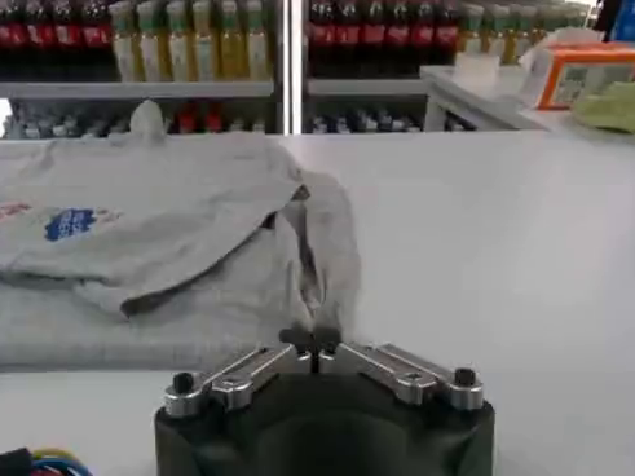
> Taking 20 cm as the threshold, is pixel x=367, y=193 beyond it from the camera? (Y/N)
Y
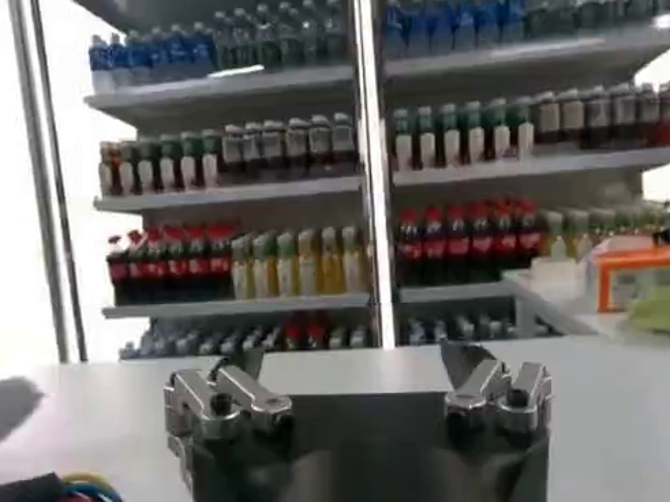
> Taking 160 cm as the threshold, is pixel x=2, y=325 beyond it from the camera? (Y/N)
Y
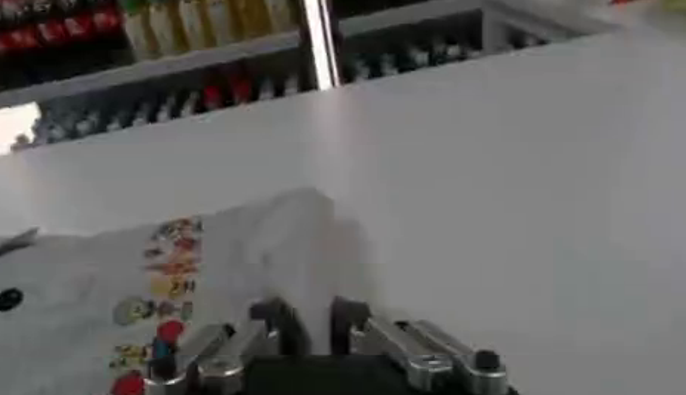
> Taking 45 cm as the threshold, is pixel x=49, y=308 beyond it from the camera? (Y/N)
N
